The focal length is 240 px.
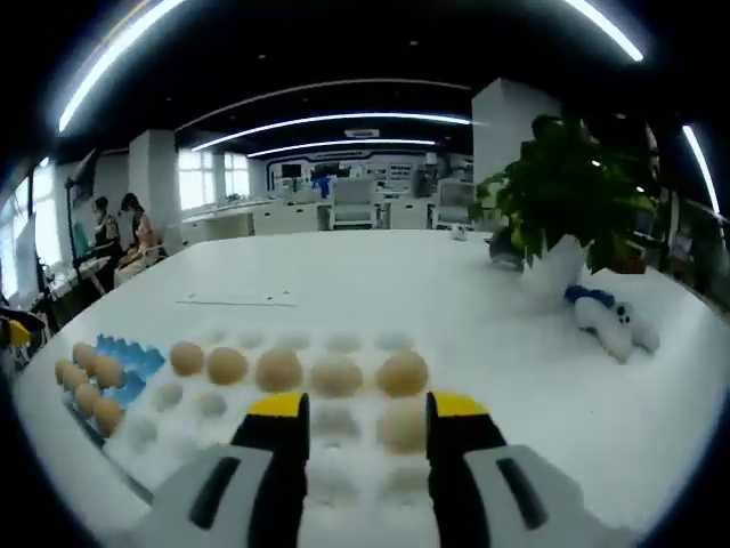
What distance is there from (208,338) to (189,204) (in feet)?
18.388

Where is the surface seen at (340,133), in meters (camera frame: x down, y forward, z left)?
(-3.837, 5.261, 0.720)

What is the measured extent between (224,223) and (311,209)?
148.7 centimetres

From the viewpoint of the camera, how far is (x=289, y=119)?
3816mm

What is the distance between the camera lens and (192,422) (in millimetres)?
125

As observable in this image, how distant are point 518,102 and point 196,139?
601.6 centimetres

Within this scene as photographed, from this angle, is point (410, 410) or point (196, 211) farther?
point (196, 211)

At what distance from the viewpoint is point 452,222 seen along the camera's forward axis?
7.772 feet

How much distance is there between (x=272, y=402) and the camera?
84 millimetres

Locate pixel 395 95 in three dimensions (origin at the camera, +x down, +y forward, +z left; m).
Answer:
(-3.280, 3.237, -0.468)

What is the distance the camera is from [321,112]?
12.496ft

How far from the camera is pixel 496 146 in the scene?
2.367 metres

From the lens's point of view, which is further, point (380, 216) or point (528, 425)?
point (380, 216)

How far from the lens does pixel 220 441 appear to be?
116mm

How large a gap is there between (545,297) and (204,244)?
120.4 cm

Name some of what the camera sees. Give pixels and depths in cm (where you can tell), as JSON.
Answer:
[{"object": "white tray", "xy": [217, 440], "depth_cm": 11.6}, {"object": "blue egg tray", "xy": [123, 356]}]

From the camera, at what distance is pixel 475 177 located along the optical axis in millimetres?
3060

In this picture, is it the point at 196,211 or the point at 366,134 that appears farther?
the point at 366,134
